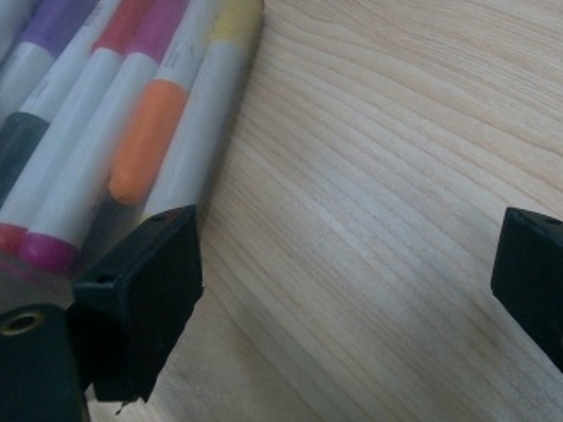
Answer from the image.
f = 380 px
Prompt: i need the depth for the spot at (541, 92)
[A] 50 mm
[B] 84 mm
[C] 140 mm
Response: [C]

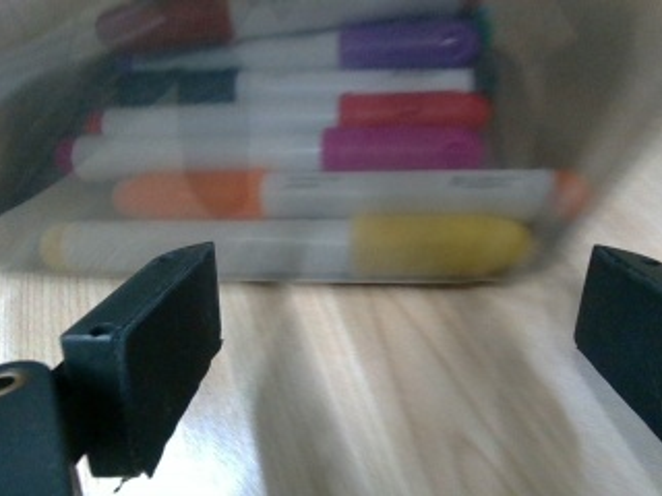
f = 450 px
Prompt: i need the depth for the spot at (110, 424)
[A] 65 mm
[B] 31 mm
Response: [A]

